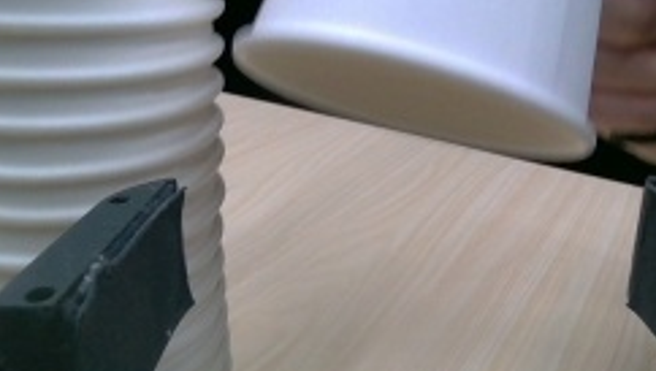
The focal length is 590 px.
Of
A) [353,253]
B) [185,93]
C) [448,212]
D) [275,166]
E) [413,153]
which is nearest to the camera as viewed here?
[185,93]

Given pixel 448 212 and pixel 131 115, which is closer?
pixel 131 115

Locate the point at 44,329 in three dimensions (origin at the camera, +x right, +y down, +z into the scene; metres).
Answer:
(-0.030, 0.015, 0.063)

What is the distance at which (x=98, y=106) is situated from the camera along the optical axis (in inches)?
5.60

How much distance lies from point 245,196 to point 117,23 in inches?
12.37

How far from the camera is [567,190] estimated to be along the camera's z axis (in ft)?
1.555

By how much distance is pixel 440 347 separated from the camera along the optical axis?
294 mm

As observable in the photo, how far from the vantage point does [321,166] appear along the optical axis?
503mm

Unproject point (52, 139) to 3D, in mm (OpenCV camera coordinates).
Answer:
(-65, -11, 142)

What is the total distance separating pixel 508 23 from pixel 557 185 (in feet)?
1.350

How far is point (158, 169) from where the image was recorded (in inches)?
6.20

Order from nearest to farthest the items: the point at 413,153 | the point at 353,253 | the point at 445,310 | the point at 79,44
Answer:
the point at 79,44 → the point at 445,310 → the point at 353,253 → the point at 413,153

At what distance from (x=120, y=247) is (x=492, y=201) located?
40.5 centimetres

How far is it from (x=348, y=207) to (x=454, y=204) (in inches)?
3.22

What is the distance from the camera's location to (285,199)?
443 mm

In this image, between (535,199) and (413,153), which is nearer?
(535,199)

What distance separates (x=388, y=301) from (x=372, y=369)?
0.182 feet

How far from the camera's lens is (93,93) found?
141mm

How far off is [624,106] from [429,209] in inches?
9.62

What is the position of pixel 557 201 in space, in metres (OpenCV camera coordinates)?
(0.181, 0.013, 0.456)

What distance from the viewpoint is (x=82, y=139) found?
0.144 metres

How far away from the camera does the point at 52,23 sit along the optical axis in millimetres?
131

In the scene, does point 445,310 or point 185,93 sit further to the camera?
point 445,310
